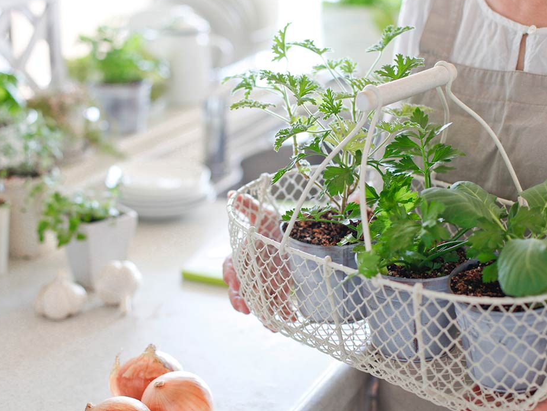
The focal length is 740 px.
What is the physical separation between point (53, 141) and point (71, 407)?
0.63m

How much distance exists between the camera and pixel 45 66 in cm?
183

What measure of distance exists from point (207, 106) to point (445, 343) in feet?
3.92

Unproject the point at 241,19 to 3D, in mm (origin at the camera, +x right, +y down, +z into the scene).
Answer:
(-107, -621, 2484)

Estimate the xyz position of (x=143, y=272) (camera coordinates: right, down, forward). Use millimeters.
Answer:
(-225, 117, 1291)

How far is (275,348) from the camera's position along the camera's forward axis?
3.44 feet

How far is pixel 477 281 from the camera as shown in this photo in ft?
2.20

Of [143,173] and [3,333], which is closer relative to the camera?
[3,333]

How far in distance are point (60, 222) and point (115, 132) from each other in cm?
63

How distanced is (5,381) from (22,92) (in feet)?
3.39

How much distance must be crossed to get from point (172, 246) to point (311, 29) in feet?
5.73

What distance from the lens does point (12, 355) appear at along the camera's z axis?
1011 millimetres

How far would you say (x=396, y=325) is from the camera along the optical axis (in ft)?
2.23

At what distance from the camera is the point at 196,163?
1.62 meters

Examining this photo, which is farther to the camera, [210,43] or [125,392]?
[210,43]

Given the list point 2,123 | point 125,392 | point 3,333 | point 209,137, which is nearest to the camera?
point 125,392

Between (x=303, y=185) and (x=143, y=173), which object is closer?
(x=303, y=185)

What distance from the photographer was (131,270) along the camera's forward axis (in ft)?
3.78

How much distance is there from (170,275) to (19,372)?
361 millimetres

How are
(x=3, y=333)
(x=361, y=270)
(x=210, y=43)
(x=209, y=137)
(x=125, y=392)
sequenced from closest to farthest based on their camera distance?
(x=361, y=270) → (x=125, y=392) → (x=3, y=333) → (x=209, y=137) → (x=210, y=43)

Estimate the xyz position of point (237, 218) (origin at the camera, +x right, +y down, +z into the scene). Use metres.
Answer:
(-0.04, 0.01, 0.77)

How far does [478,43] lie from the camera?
0.91 m

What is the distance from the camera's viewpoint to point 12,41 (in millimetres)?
1942
